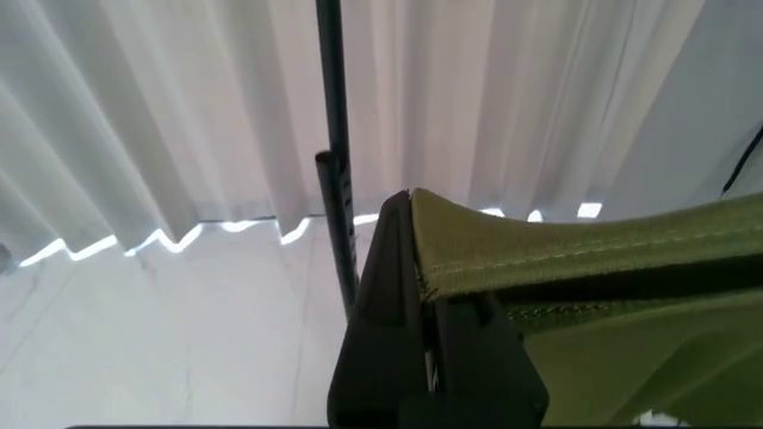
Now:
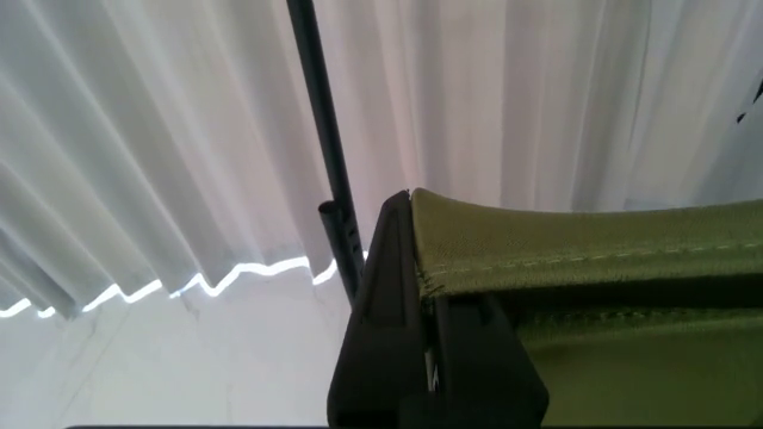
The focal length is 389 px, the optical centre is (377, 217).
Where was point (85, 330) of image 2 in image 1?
[23, 286]
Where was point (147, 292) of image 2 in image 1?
[98, 249]
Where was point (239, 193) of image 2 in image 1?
[204, 148]
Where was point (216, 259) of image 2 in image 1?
[180, 213]
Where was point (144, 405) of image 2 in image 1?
[97, 364]
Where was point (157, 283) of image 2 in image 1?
[111, 239]
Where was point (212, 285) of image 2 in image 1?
[175, 240]
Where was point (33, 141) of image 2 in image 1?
out of view
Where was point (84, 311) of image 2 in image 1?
[22, 266]
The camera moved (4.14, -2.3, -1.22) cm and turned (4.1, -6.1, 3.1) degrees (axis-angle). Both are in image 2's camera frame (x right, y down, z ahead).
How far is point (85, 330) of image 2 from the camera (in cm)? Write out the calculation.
Match in image 1: (23, 286)
Lens distortion: small
With the camera's turn undone = (23, 286) rotated by (-4.1, 6.1, -3.1) degrees = (92, 325)
Parallax in x = 92 - 85 = 7 px, too small to triangulate
Depth by eye ~ 132.7 cm
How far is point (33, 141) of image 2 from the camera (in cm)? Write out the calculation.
Match in image 1: out of view, so can't triangulate
Depth by eye ~ 107.3 cm
